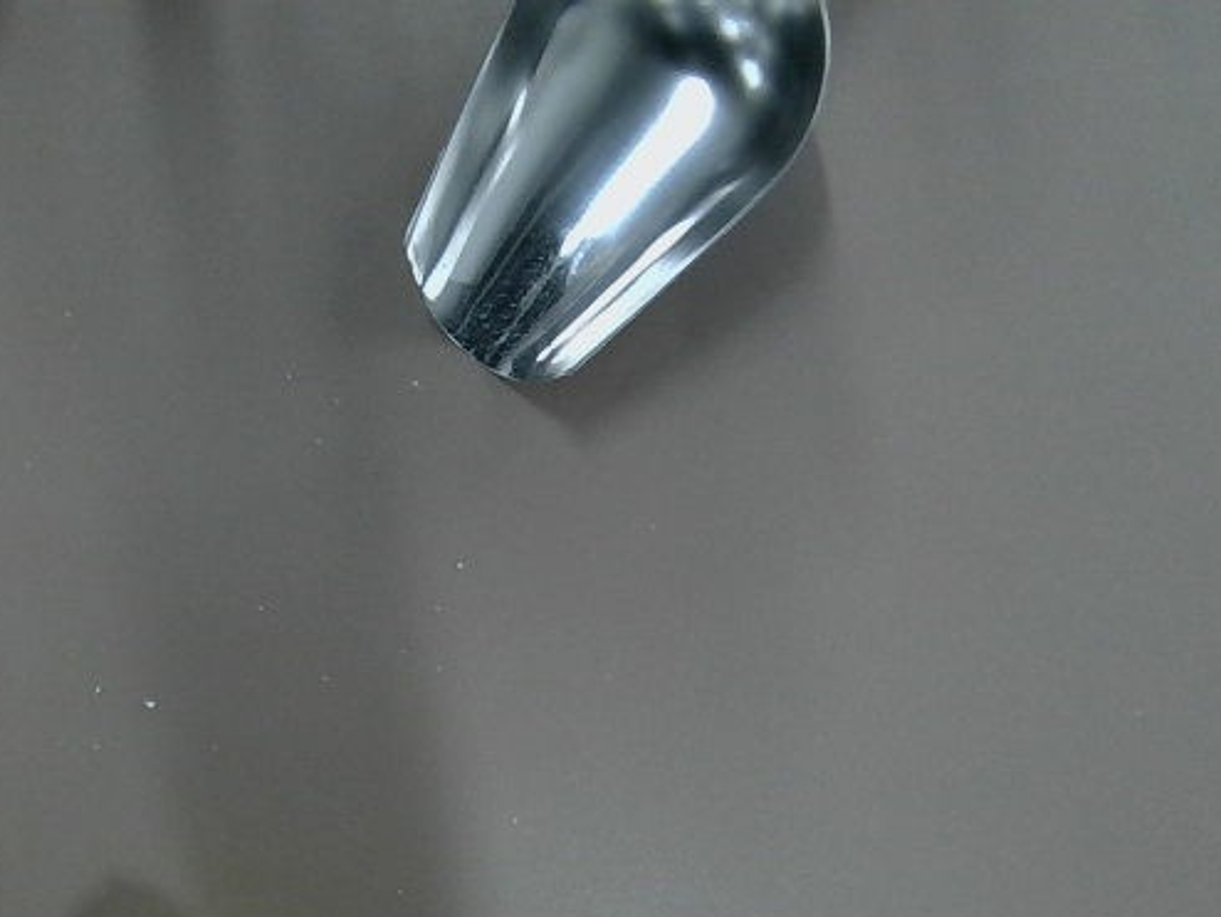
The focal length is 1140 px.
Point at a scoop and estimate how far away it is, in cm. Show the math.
Pixel: (638, 149)
Edge pixels: (471, 92), (736, 225)
Apparent span = sqrt((736 - 471)^2 + (225 - 92)^2) = 297 px
True span ≈ 9.3 cm
Depth = focal length * true span / apparent span = 1140 * 9.3 / 297 = 35.7 cm
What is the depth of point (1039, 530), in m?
0.37
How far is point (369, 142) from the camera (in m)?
0.39
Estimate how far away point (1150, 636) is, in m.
0.36
